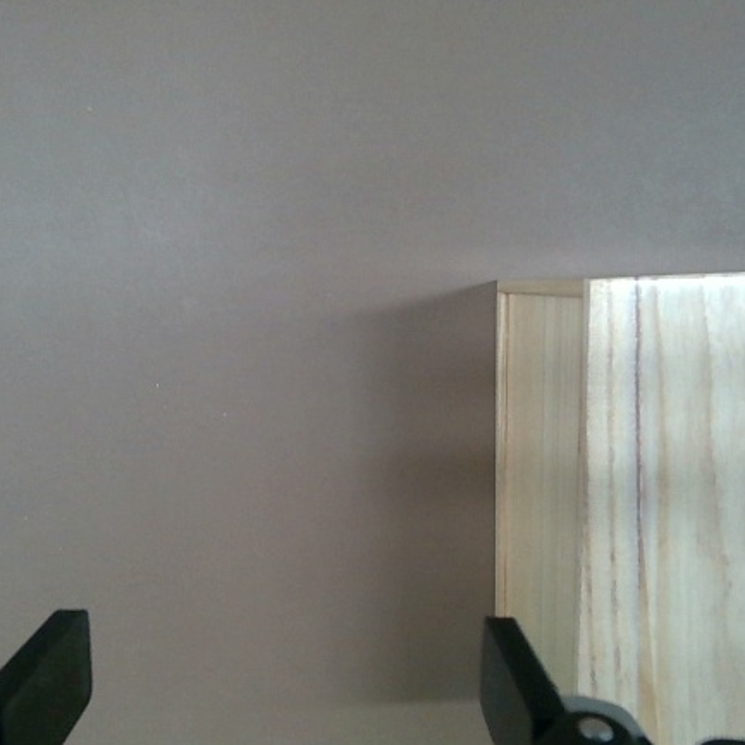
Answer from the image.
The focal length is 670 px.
Operator: which way to nudge the arm for the wooden box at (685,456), left or right
A) left
B) right
Robot: B
Operator: How much approach distance remains between the fingertips and the wooden box?
A) 520 mm
B) 1133 mm
C) 239 mm
Robot: C
Operator: What vertical offset, in the gripper frame, lies between the wooden box and the gripper's approach axis?
Robot: Up by 9 mm
